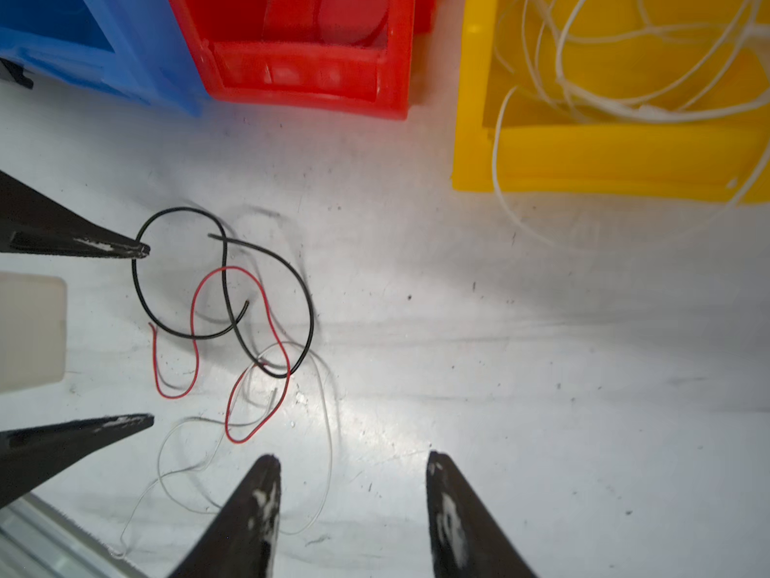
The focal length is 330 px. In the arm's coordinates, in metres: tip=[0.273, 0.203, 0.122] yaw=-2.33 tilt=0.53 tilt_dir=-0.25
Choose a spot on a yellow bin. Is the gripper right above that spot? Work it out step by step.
Yellow bin: at (695, 159)
Going straight down, the gripper lands at: (402, 375)
Gap right in the picture ≈ 0.116 m
Gap up in the picture ≈ 0.096 m
Picture right, in the arm's axes = (cos(yaw), sin(yaw)) = (cos(-2.33), sin(-2.33)) = (-0.688, -0.725)
Picture up, in the arm's axes = (-sin(yaw), cos(yaw)) = (0.725, -0.688)
Move = gap right · picture right + gap up · picture up = 0.116 · (-0.688, -0.725) + 0.096 · (0.725, -0.688) = (-0.010, -0.150) m
Target = tip + move = (0.273, 0.203) + (-0.010, -0.150) = (0.263, 0.053) m
Length of the move = √((-0.010)² + (-0.150)²) = 0.150 m
Lined up (within 0.02 m)? 0.150 ≥ 0.02, so no
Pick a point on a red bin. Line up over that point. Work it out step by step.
Red bin: at (318, 50)
Going straight down, the gripper lands at: (402, 375)
Gap right in the picture ≈ -0.036 m
Gap up in the picture ≈ 0.156 m
Picture right, in the arm's axes = (cos(yaw), sin(yaw)) = (cos(-2.33), sin(-2.33)) = (-0.688, -0.725)
Picture up, in the arm's axes = (-sin(yaw), cos(yaw)) = (0.725, -0.688)
Move = gap right · picture right + gap up · picture up = -0.036 · (-0.688, -0.725) + 0.156 · (0.725, -0.688) = (0.138, -0.081) m
Target = tip + move = (0.273, 0.203) + (0.138, -0.081) = (0.411, 0.122) m
Length of the move = √(0.138² + (-0.081)²) = 0.160 m
Lined up already (within 0.02 m)? 0.160 ≥ 0.02, so no
